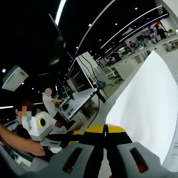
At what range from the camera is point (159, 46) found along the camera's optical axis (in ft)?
3.907

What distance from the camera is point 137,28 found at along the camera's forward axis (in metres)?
3.691

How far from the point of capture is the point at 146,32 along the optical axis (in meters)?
2.711

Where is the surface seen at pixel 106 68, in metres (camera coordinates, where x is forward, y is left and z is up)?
(3.158, -0.722, 0.873)

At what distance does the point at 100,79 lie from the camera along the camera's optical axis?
12.956 ft

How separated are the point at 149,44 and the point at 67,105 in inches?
133.59

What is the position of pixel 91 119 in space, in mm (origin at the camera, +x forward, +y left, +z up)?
(491, -13, -199)

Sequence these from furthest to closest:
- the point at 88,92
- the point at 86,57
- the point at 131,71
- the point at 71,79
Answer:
the point at 86,57 → the point at 131,71 → the point at 71,79 → the point at 88,92

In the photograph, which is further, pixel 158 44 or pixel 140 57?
pixel 140 57

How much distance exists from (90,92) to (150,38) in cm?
507.0

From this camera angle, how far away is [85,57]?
462.0 cm

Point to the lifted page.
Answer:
(145, 107)

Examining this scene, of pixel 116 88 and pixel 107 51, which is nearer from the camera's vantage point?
pixel 116 88

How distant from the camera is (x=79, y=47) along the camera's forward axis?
4015 mm

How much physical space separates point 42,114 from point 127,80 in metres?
0.681

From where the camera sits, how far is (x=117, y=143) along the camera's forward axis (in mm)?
57

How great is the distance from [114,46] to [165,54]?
5.329m

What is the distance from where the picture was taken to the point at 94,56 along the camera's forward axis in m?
5.349
